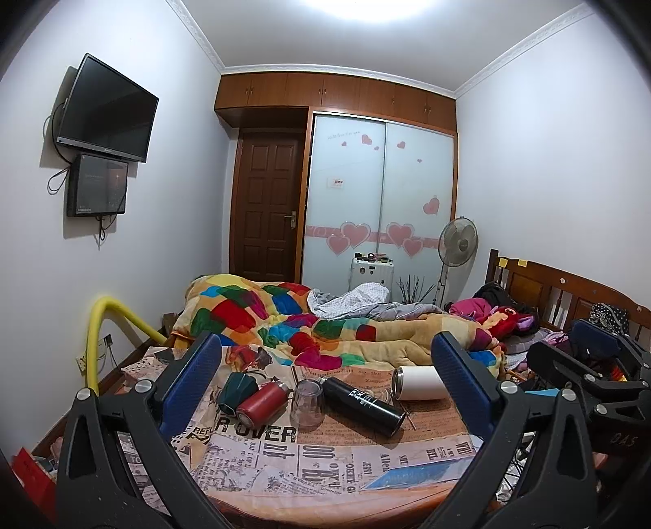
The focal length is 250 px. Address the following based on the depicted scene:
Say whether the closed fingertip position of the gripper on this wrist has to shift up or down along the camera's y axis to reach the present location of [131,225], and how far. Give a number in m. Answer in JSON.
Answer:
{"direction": "up", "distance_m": 0.269}

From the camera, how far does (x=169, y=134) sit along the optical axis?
1.439 meters

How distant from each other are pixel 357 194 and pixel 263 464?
7.494 feet

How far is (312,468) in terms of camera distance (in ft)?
1.085

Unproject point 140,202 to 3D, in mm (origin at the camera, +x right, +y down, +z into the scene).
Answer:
(-1207, -394, 1266)

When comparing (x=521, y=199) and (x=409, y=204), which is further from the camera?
(x=409, y=204)

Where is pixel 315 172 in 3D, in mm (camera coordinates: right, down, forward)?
(-95, -858, 2287)

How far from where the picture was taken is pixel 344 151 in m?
2.252

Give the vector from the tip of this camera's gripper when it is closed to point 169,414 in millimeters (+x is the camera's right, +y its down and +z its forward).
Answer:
(-53, 17, -69)

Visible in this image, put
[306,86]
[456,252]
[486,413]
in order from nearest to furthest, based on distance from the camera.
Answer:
[486,413], [456,252], [306,86]

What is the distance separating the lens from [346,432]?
0.425 meters

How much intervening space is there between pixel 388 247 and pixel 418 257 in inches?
13.18

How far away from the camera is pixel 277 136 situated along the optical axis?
2779 mm

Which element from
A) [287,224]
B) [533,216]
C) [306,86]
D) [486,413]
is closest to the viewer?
[486,413]

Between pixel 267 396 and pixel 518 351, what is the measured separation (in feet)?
4.097

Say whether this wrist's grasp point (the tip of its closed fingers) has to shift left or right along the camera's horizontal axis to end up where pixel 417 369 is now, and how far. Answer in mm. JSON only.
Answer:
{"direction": "right", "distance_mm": 211}

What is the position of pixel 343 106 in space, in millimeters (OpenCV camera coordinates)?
(174, -1541, 2118)

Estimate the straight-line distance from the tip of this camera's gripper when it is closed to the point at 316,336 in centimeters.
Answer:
90.5

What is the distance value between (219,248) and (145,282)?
1.554 meters

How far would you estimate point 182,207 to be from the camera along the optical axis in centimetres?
188.0

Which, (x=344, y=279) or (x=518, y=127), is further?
(x=344, y=279)

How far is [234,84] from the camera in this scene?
2.021 meters

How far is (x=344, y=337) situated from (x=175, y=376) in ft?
3.134

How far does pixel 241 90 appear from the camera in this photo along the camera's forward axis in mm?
2042

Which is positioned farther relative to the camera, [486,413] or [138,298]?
[138,298]

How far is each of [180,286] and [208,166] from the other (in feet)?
4.209

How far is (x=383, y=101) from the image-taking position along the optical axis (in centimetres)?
211.3
